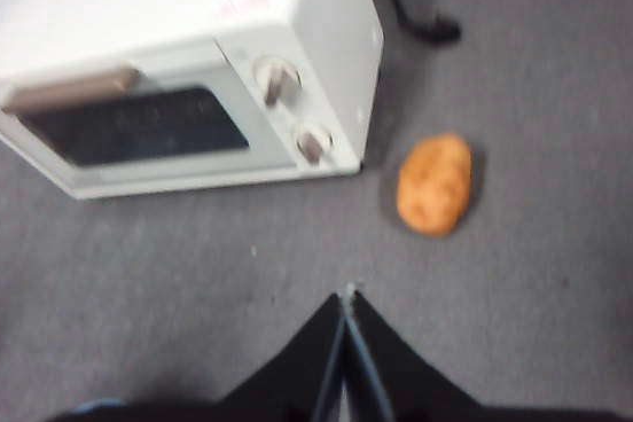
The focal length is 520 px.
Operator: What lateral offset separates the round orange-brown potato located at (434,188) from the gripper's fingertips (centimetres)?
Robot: right 7.1
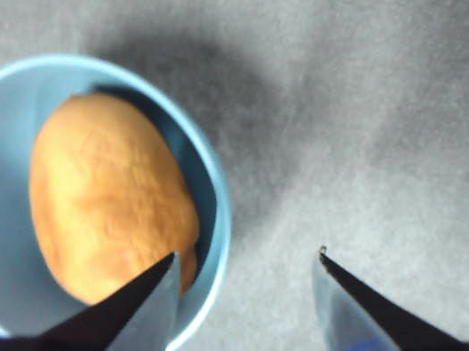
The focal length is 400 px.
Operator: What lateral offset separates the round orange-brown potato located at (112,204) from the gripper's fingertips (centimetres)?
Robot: left 5.2
